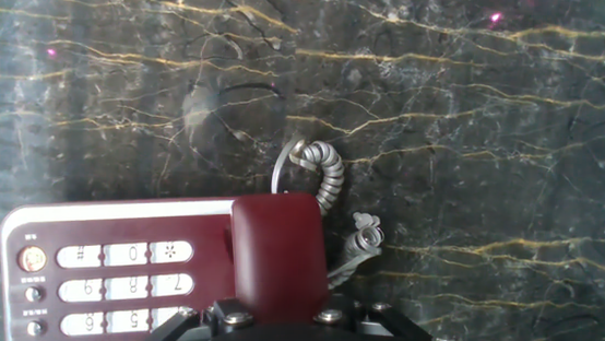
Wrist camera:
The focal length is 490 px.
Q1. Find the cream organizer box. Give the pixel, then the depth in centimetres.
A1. cream organizer box not visible

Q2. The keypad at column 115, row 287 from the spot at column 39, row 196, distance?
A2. about 7.7 cm

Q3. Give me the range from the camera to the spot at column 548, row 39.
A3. about 32.5 cm

